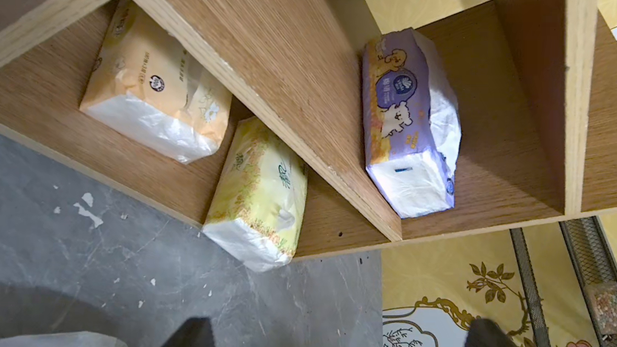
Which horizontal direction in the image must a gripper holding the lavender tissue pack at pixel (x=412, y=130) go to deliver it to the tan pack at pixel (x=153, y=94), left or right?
Left.
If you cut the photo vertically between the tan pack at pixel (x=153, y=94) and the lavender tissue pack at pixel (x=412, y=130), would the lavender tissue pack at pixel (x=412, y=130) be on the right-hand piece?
Yes.
